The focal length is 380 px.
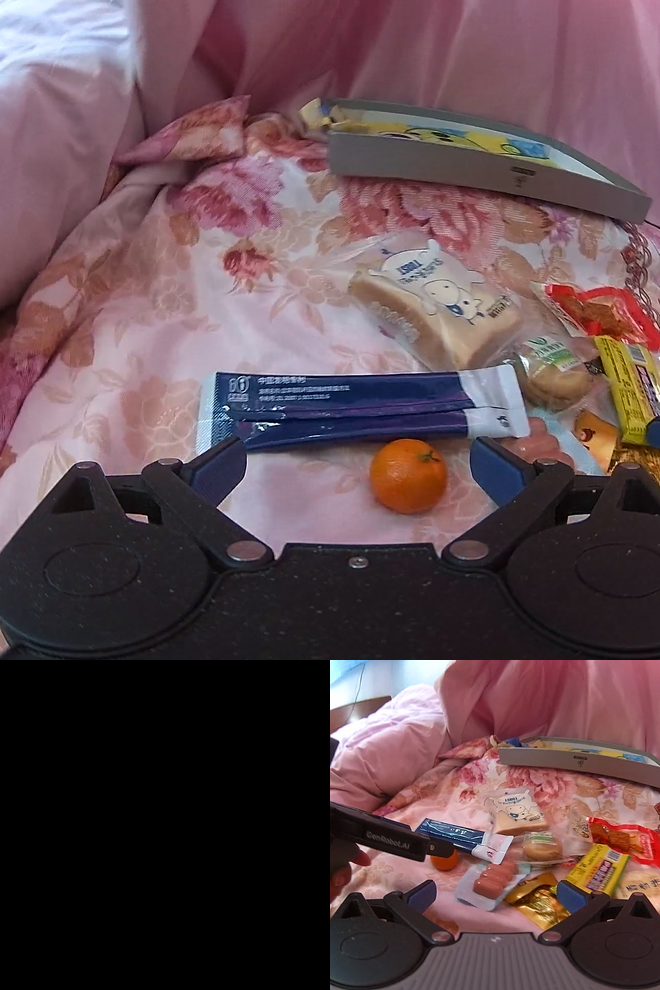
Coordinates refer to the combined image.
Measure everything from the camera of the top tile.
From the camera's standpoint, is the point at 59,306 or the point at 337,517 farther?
the point at 59,306

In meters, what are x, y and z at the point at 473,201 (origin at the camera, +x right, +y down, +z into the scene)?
(0.122, -0.114, 0.302)

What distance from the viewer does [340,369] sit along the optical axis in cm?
21.3

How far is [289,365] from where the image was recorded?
21.0 centimetres

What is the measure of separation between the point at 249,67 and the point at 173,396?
0.367 m

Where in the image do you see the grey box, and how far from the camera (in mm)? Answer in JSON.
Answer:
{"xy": [481, 153], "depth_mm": 263}

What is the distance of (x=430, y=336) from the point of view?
0.727 ft

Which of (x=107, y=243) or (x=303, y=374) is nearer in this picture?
(x=303, y=374)

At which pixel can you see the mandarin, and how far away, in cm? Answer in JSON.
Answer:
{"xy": [408, 475], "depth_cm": 15.0}

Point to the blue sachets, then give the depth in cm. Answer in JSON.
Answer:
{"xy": [354, 406], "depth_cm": 17.9}

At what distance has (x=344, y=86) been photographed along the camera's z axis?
17.84 inches

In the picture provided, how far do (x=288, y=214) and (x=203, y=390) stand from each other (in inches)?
6.91

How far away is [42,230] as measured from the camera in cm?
21.2

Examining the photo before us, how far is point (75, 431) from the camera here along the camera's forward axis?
148 millimetres

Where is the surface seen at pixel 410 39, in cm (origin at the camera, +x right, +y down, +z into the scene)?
(10.2, -41.3, 41.4)

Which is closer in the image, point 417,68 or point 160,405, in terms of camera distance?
point 160,405

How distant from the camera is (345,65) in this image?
1.478ft

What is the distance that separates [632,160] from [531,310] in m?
0.469

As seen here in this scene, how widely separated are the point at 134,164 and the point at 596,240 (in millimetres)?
436

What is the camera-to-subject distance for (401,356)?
0.761 feet
